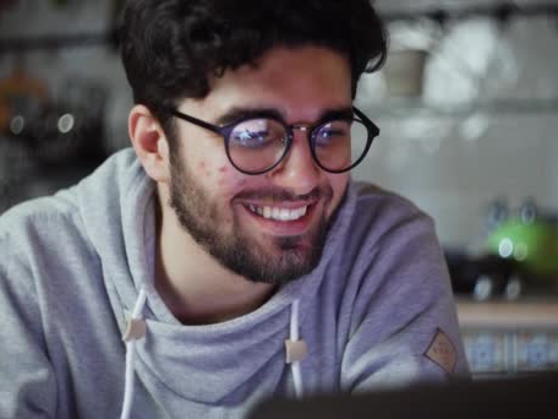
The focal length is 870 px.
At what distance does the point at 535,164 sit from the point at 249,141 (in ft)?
6.35

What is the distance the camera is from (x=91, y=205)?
1198 mm

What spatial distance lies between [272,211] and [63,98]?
220 centimetres

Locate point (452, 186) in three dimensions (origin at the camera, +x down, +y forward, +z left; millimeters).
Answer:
(-74, 2836, -565)

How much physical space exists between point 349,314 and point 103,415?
35 centimetres

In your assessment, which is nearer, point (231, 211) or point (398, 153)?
point (231, 211)

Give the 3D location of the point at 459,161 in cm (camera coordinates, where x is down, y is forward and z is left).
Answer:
(-16, 283, -59)

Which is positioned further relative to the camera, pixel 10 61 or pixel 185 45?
pixel 10 61

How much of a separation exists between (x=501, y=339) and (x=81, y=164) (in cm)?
143

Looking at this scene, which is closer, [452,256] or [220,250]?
[220,250]

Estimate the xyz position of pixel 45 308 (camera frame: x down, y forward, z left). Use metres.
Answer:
(0.12, 1.10, 0.29)

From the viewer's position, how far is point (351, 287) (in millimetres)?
1177

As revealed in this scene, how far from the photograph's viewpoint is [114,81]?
3.08 meters

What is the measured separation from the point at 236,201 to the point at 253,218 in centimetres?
3

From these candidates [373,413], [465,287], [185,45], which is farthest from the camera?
[465,287]

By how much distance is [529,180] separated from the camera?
2766 millimetres

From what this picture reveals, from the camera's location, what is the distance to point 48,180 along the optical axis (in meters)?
3.01

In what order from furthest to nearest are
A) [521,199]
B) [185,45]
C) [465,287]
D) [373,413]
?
[521,199] → [465,287] → [185,45] → [373,413]

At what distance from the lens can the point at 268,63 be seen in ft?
3.37

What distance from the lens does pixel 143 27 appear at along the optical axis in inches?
43.4

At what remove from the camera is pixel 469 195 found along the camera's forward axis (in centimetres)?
282

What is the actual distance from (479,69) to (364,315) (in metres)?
1.81

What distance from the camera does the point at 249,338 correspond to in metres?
1.11
